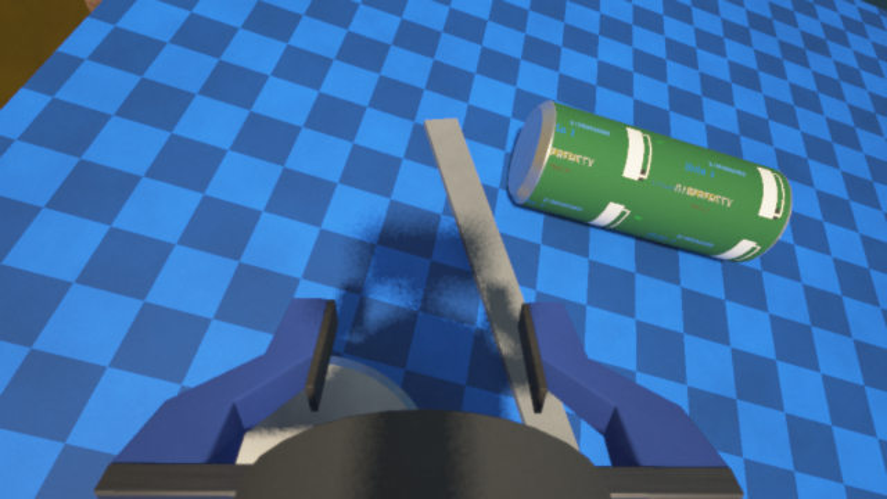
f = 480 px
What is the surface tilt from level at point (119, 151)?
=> 0°
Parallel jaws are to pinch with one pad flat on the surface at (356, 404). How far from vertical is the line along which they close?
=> 0°
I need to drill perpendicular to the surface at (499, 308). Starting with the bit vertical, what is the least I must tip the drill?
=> 0°
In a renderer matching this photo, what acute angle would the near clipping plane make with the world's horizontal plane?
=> 31°
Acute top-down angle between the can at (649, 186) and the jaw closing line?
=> 8°
